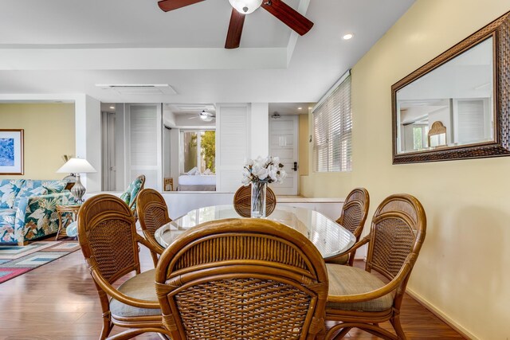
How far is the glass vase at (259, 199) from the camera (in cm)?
179.3
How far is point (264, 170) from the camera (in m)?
1.73
